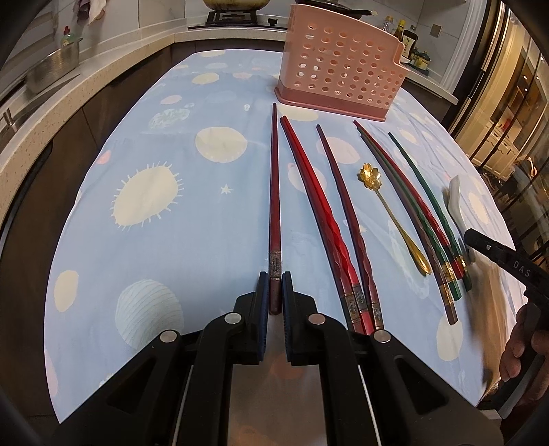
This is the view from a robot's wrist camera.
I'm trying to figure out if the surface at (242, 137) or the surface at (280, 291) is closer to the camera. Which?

surface at (280, 291)

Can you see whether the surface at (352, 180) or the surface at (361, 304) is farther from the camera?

surface at (352, 180)

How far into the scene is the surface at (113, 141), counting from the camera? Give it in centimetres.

17.8

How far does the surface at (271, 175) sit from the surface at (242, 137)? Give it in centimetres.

5.9

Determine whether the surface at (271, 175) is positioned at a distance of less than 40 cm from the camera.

Yes

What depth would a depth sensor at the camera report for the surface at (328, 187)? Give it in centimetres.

17.9

